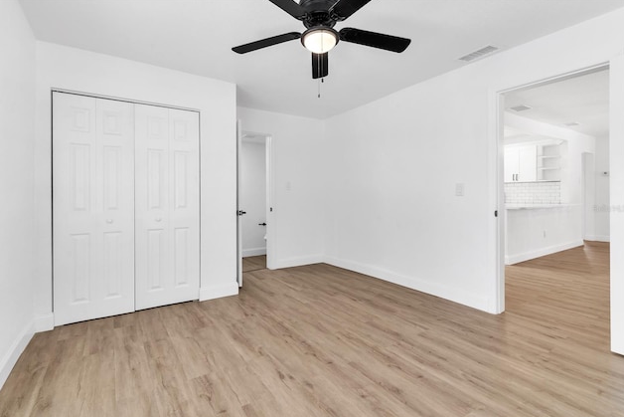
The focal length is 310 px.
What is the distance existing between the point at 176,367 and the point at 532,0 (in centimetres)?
358

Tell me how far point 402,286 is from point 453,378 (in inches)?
81.8

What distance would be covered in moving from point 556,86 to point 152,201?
514 centimetres

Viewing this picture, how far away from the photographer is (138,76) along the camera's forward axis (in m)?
3.10

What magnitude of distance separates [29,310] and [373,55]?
12.3 feet

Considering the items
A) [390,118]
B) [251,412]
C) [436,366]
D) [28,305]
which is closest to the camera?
[251,412]

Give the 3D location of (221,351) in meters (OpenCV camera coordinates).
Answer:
(-0.69, 1.08, 2.30)

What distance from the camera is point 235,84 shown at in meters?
3.69

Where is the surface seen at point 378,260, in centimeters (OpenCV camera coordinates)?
(96, 75, 444)

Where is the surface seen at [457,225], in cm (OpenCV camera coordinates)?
(162, 19, 340)

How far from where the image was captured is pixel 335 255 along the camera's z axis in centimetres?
523

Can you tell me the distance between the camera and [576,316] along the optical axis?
9.61ft

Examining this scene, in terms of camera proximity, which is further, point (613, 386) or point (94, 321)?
point (94, 321)

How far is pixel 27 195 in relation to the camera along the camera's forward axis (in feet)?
8.04

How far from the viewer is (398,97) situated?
13.3ft

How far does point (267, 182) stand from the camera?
502 centimetres

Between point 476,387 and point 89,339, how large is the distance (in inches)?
114

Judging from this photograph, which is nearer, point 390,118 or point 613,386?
point 613,386

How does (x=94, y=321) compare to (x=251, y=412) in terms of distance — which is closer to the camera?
(x=251, y=412)

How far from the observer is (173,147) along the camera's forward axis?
10.9 ft

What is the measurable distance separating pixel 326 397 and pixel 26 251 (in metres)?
2.56

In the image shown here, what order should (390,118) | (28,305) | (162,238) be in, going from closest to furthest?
(28,305) < (162,238) < (390,118)

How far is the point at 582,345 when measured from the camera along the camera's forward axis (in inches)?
92.8
